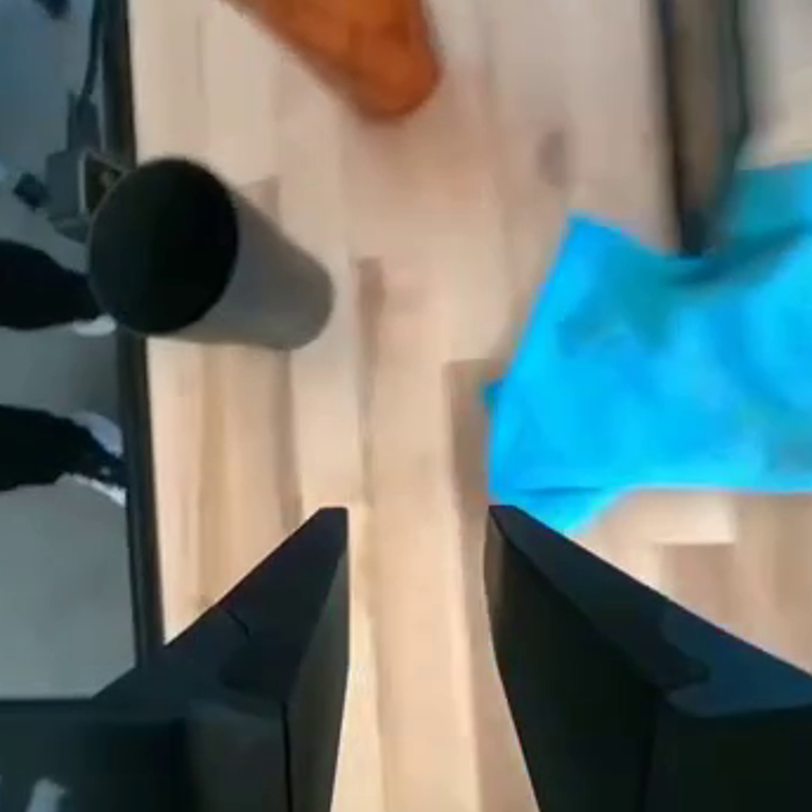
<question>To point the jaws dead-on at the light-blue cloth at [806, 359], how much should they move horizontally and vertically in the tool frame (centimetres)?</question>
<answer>To center the light-blue cloth at [806, 359] on the tool axis, the gripper moves 18.4 centimetres right and 4.0 centimetres down.</answer>
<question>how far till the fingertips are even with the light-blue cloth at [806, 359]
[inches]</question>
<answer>8.6 inches forward.</answer>
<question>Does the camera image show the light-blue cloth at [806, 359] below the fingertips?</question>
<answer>No.</answer>
